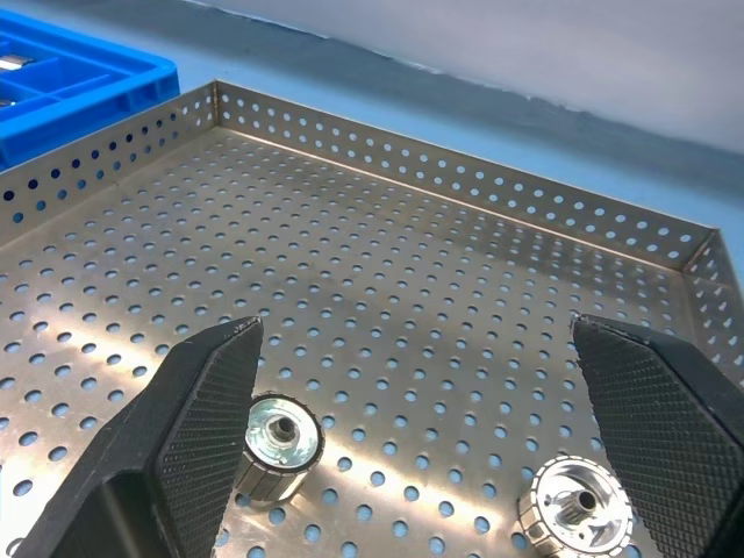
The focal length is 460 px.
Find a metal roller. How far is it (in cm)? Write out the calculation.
Location: (285, 441)
Endpoints: (272, 499), (292, 399)
Size in the image = sqrt((292 - 272)^2 + (499 - 399)^2) = 102 px
Physical size ≈ 3.9 cm
Depth = focal length * physical size / size in the image = 460 * 3.9 / 102 = 17.6 cm
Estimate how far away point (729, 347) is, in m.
0.266
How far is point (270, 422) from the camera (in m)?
0.182
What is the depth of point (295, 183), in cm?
37.7
